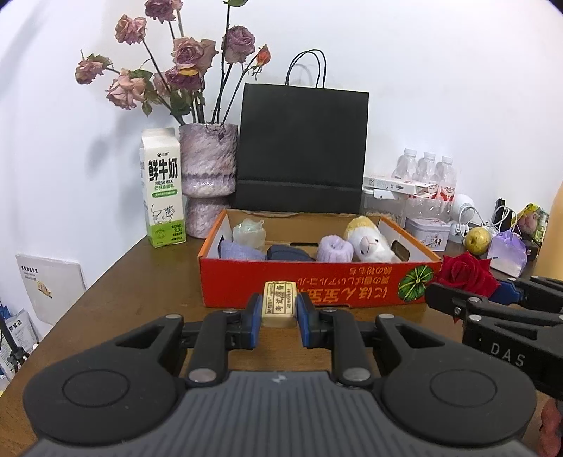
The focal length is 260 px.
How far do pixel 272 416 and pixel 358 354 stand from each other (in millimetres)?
34

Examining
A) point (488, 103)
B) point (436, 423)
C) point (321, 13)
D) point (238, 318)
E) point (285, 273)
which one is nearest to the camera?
point (436, 423)

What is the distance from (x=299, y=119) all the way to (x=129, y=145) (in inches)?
17.43

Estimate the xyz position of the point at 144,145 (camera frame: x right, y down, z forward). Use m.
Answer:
(-0.252, -0.165, 0.419)

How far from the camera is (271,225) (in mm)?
521

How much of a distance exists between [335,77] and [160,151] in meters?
0.432

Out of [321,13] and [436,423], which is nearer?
[436,423]

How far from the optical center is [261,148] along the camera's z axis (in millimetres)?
494

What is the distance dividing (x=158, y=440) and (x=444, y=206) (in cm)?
73.7

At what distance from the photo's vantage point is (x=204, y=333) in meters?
0.081

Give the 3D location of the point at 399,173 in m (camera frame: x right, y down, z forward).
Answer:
(0.298, -0.153, 0.595)

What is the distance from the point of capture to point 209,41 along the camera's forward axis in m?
0.344

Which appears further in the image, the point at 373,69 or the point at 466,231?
the point at 466,231

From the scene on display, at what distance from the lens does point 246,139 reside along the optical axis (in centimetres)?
48.7

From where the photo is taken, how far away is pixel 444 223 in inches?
21.25

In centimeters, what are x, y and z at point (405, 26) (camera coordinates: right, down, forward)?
(33.8, -56.4, 47.9)

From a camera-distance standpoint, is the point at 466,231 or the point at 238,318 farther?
the point at 466,231

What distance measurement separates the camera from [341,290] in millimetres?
320

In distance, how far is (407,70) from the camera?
0.528m

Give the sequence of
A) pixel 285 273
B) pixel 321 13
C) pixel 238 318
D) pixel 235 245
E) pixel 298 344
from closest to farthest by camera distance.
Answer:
pixel 238 318, pixel 298 344, pixel 285 273, pixel 235 245, pixel 321 13

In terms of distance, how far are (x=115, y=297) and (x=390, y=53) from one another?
786mm

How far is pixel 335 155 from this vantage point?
49.4cm

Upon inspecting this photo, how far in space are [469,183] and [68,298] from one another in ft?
4.629
